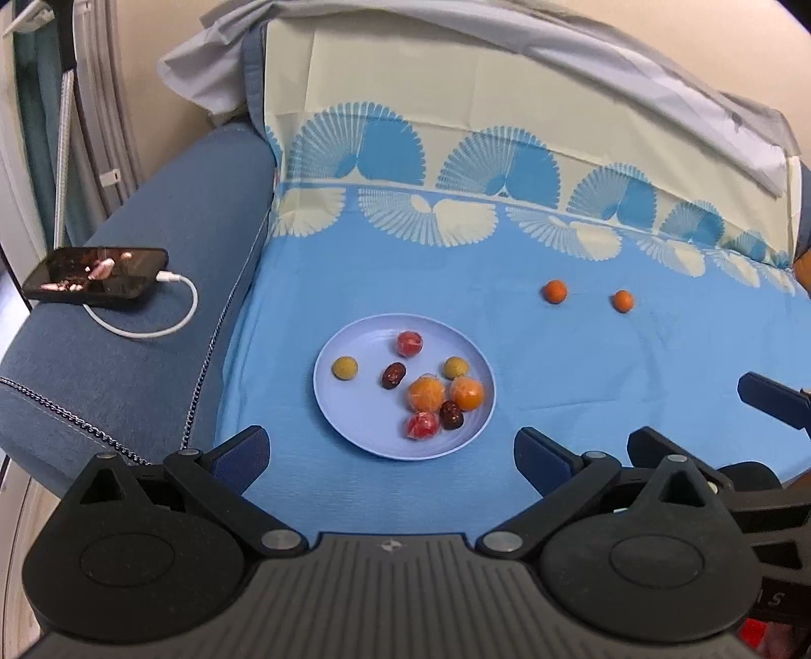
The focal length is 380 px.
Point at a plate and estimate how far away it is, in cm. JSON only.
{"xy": [370, 415], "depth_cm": 39.0}
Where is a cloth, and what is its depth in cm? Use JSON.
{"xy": [201, 69], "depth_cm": 51.8}
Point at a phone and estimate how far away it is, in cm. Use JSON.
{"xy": [74, 275], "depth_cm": 25.5}
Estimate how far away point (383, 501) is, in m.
0.329
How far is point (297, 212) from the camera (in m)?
0.667
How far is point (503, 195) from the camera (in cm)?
72.4
